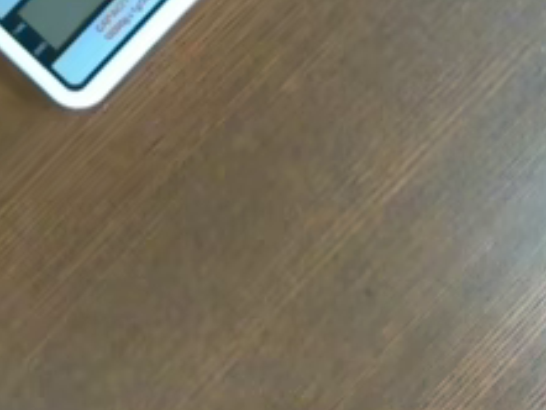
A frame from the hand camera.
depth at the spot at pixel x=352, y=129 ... 31.6 centimeters
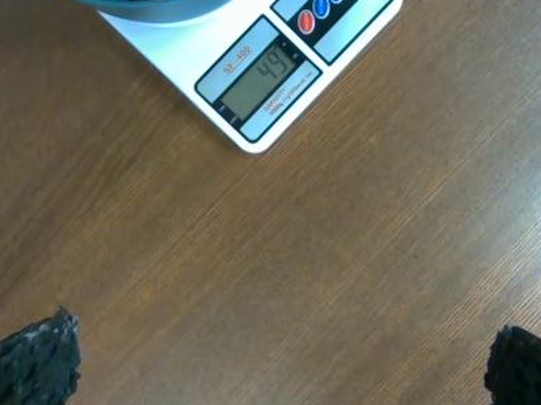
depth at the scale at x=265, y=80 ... 29.4 centimeters
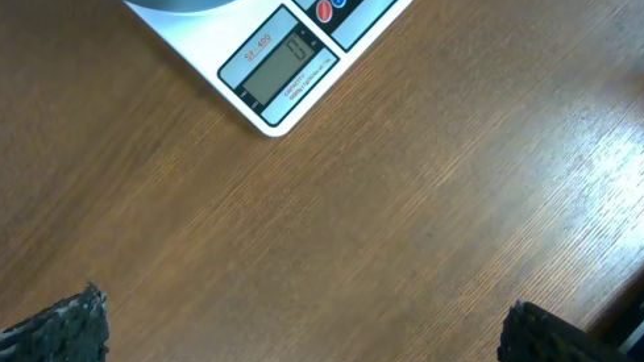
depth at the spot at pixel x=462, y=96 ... 31.1 centimeters
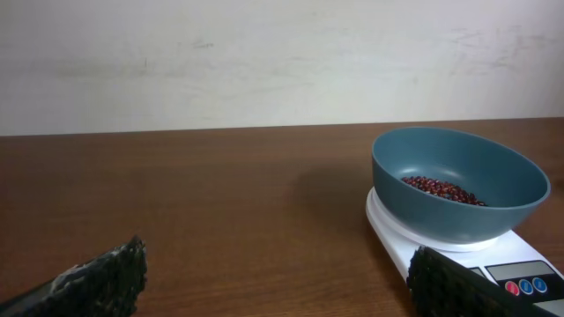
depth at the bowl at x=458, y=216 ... 25.0 centimeters
